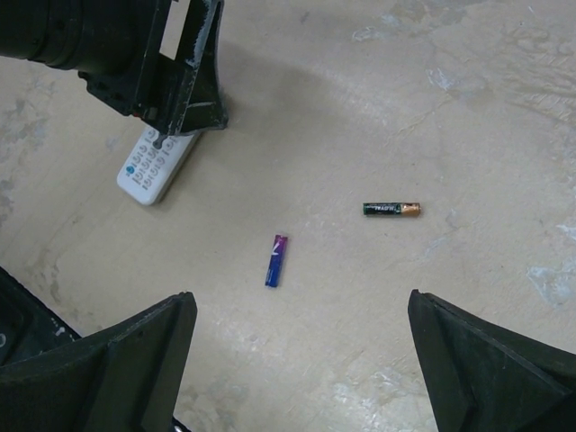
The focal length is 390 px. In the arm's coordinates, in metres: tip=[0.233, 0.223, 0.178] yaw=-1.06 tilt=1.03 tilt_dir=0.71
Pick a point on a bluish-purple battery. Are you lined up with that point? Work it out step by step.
Bluish-purple battery: pixel (275, 260)
Spot straight below the gripper: (372, 291)
Gap right in the image ≈ -0.077 m
Gap up in the image ≈ 0.025 m
Image right, in the arm's axes = (cos(yaw), sin(yaw)) = (cos(-1.06), sin(-1.06)) = (0.489, -0.872)
Image up, in the arm's axes = (-sin(yaw), cos(yaw)) = (0.872, 0.489)
Move = gap right · image right + gap up · image up = -0.077 · (0.489, -0.872) + 0.025 · (0.872, 0.489) = (-0.016, 0.079) m
Goal = tip + move = (0.233, 0.223) + (-0.016, 0.079) = (0.217, 0.302) m
Distance to move = √((-0.016)² + 0.079²) = 0.081 m
Lined up (within 0.02 m)? 0.081 ≥ 0.02, so no
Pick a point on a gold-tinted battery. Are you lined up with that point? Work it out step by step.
Gold-tinted battery: pixel (391, 209)
Spot straight below the gripper: (372, 291)
Gap right in the image ≈ 0.019 m
Gap up in the image ≈ 0.062 m
Image right, in the arm's axes = (cos(yaw), sin(yaw)) = (cos(-1.06), sin(-1.06)) = (0.489, -0.872)
Image up, in the arm's axes = (-sin(yaw), cos(yaw)) = (0.872, 0.489)
Move = gap right · image right + gap up · image up = 0.019 · (0.489, -0.872) + 0.062 · (0.872, 0.489) = (0.063, 0.014) m
Goal = tip + move = (0.233, 0.223) + (0.063, 0.014) = (0.296, 0.237) m
Distance to move = √(0.063² + 0.014²) = 0.065 m
Lined up (within 0.02 m)? 0.065 ≥ 0.02, so no
